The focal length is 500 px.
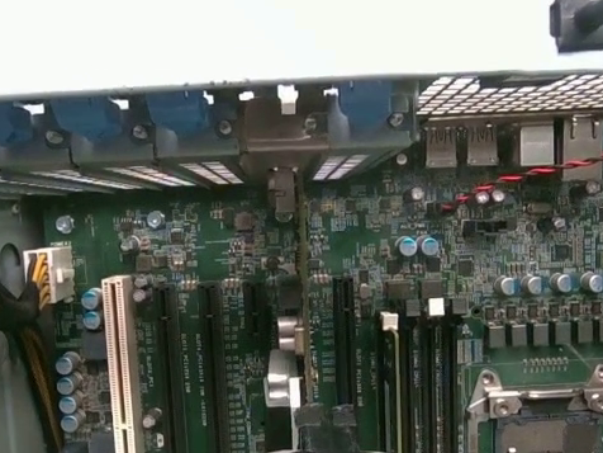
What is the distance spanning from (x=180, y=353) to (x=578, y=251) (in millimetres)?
192

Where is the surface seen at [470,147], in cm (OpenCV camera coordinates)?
(7.2, -3.3, 21.6)

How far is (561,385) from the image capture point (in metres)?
0.234

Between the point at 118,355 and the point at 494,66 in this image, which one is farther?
the point at 118,355

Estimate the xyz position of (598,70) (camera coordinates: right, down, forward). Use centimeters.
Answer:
(4.9, -2.5, 8.3)

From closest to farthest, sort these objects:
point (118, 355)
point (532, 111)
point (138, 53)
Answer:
point (138, 53)
point (532, 111)
point (118, 355)

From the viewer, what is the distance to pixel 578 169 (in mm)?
204

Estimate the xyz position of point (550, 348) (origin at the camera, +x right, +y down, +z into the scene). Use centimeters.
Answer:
(11.8, 5.8, 23.4)

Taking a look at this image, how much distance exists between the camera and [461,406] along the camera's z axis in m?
0.233

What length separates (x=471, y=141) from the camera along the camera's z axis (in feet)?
0.709

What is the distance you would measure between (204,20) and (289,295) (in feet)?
0.359

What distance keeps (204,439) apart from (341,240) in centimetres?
11.4

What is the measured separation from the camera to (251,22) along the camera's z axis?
7.9 centimetres

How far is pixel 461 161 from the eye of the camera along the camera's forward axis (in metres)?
0.223

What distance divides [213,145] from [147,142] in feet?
0.052

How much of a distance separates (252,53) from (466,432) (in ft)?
0.707

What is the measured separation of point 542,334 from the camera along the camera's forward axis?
22.8 centimetres

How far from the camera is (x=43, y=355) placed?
214 mm

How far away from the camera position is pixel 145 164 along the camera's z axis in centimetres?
12.9

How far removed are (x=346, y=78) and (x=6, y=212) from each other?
7.34 inches

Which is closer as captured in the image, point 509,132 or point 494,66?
point 494,66

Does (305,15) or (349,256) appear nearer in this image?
(305,15)

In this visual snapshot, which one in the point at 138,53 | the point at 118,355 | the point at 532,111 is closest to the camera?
the point at 138,53
